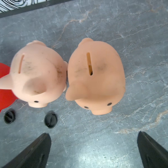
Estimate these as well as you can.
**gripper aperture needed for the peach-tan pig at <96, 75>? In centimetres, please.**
9.5cm.

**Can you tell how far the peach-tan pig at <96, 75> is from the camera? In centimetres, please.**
12.8cm.

